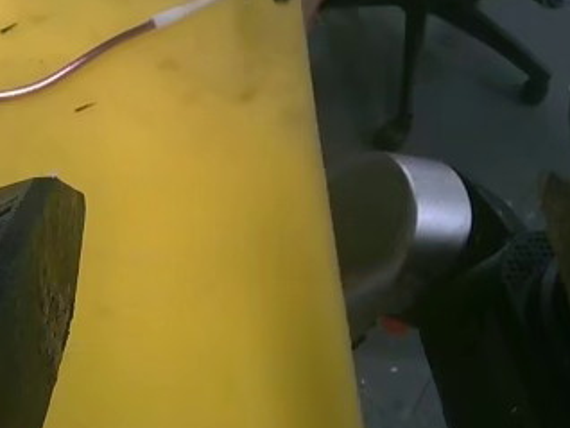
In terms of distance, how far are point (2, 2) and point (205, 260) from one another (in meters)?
0.117

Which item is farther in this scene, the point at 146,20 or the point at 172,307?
the point at 146,20

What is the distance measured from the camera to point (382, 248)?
396 mm

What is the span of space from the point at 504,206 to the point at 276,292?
264 millimetres

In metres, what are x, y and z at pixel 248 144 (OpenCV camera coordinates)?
(-0.011, -0.022, 0.215)

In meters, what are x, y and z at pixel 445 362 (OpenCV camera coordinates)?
(0.079, 0.073, 0.365)

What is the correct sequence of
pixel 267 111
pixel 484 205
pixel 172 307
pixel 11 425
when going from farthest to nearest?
pixel 484 205 → pixel 267 111 → pixel 172 307 → pixel 11 425

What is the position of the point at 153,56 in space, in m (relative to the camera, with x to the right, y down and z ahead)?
(-0.044, -0.052, 0.229)

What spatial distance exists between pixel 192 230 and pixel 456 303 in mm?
207

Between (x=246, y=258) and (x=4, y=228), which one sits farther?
(x=246, y=258)

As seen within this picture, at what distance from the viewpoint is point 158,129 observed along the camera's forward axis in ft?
0.691

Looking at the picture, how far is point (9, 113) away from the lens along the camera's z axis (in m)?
0.197

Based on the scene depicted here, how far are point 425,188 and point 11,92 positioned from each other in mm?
248

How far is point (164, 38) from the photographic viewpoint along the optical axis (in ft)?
0.769

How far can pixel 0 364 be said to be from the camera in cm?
6.8

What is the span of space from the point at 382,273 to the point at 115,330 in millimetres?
242

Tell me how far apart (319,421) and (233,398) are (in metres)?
0.020

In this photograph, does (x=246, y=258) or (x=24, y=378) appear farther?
(x=246, y=258)

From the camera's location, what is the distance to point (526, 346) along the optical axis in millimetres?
307

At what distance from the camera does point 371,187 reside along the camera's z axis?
409 mm

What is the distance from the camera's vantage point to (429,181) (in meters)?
0.396

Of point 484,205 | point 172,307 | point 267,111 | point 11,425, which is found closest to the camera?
point 11,425

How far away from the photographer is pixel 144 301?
17.6cm
